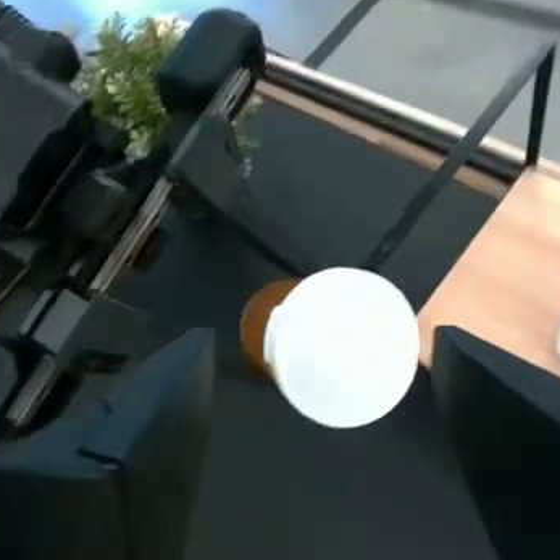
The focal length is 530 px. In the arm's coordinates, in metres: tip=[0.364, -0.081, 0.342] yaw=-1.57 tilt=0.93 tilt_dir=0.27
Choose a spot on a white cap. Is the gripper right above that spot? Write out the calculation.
White cap: at (341, 334)
Where the gripper would land: (376, 408)
Gap right in the picture ≈ -0.006 m
Gap up in the picture ≈ 0.017 m
Picture right, in the arm's axes = (cos(yaw), sin(yaw)) = (cos(-1.57), sin(-1.57)) = (0.001, -1.000)
Picture up, in the arm's axes = (-sin(yaw), cos(yaw)) = (1.000, 0.001)
Move = gap right · picture right + gap up · picture up = -0.006 · (0.001, -1.000) + 0.017 · (1.000, 0.001) = (0.017, 0.006) m
New position = tip + move = (0.364, -0.081) + (0.017, 0.006) = (0.381, -0.075) m
Distance to move = √(0.017² + 0.006²) = 0.018 m
Lined up (within 0.02 m)? 0.018 < 0.02, so yes
